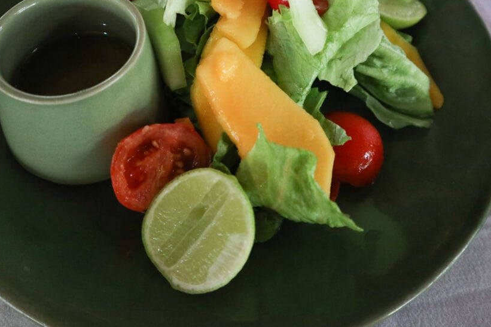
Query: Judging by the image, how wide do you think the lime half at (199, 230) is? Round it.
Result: 4 cm
